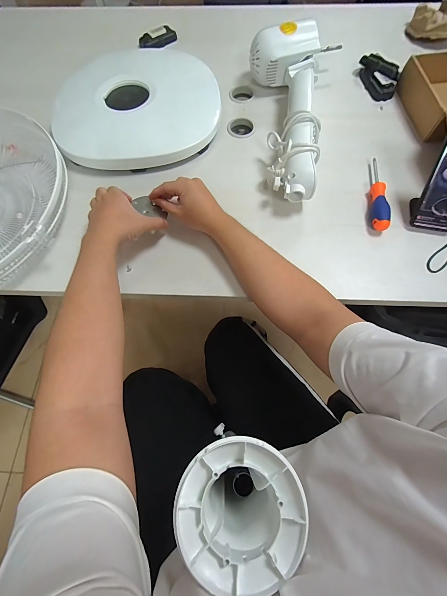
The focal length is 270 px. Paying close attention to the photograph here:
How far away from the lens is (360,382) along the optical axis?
0.989 ft

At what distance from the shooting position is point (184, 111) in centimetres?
62.2

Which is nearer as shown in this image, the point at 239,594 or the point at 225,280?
the point at 239,594

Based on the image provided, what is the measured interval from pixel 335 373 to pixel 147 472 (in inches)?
14.93

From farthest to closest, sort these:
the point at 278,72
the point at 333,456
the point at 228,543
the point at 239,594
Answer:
the point at 278,72 → the point at 333,456 → the point at 228,543 → the point at 239,594

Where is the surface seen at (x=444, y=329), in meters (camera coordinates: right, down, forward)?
(0.536, 0.077, 0.640)

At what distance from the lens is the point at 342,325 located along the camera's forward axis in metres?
0.368

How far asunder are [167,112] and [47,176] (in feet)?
1.011

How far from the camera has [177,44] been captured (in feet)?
2.536

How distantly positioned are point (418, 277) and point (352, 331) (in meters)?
0.264

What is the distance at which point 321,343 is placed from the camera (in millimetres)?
381

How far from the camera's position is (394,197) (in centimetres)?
54.3

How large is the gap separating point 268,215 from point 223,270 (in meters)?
0.152

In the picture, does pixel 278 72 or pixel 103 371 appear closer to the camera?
pixel 103 371

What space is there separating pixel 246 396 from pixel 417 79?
82.9cm

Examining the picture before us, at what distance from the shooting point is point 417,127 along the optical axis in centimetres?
61.2

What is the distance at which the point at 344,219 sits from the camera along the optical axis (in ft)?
1.736

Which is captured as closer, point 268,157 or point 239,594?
point 239,594

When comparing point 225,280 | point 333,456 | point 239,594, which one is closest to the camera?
point 239,594

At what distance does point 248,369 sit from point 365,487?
1.376 ft

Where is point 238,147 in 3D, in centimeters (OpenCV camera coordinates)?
(3.6, -35.3, 61.7)

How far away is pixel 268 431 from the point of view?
59.0 cm

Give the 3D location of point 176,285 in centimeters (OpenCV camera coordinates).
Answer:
(-9.0, -2.4, 50.9)
